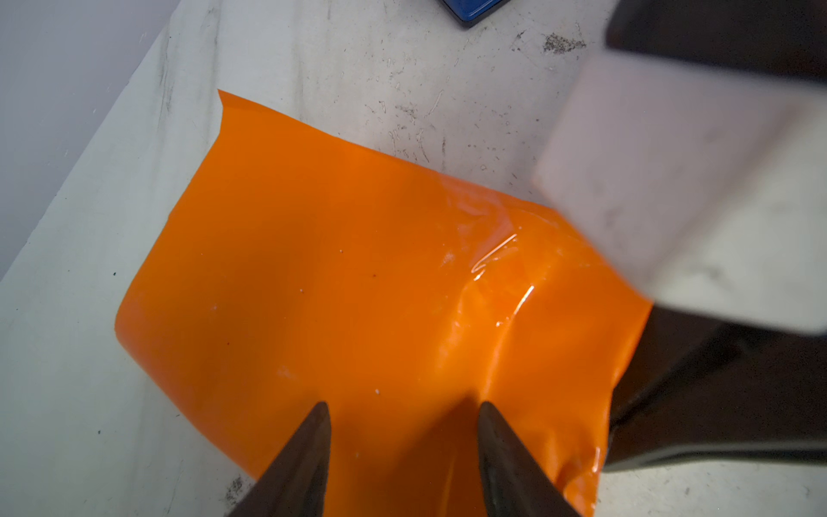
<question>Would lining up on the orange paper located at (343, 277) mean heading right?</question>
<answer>No.</answer>
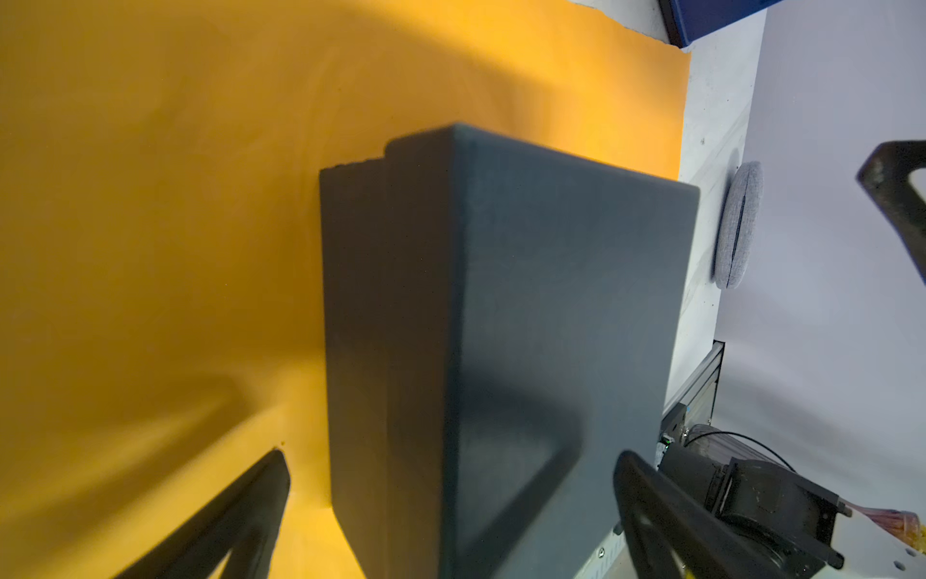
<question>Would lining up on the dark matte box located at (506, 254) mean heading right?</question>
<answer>Yes.</answer>
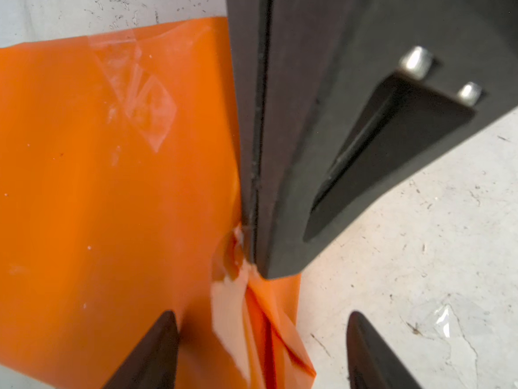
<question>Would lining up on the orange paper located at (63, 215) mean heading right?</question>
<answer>No.</answer>
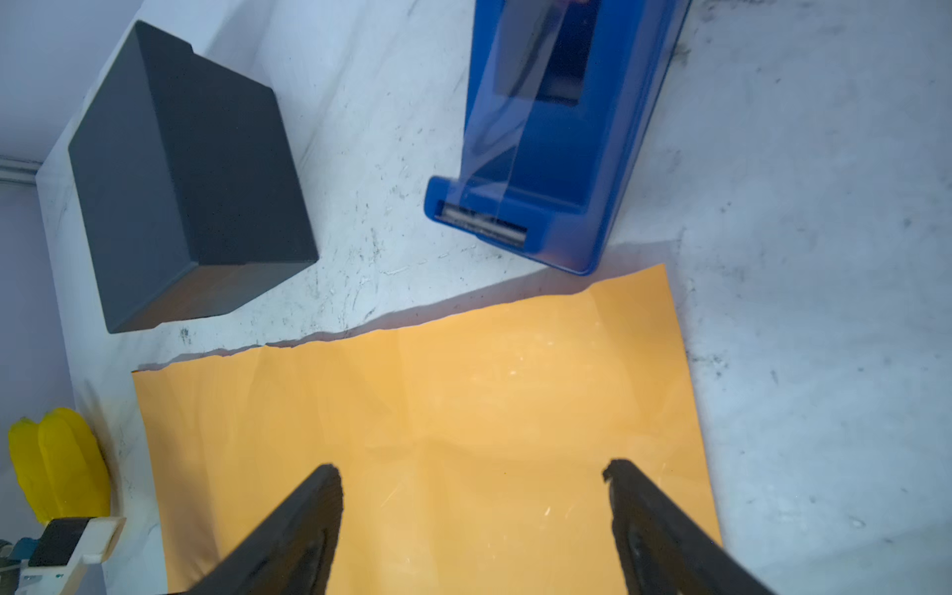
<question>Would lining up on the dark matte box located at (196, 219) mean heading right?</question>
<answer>No.</answer>
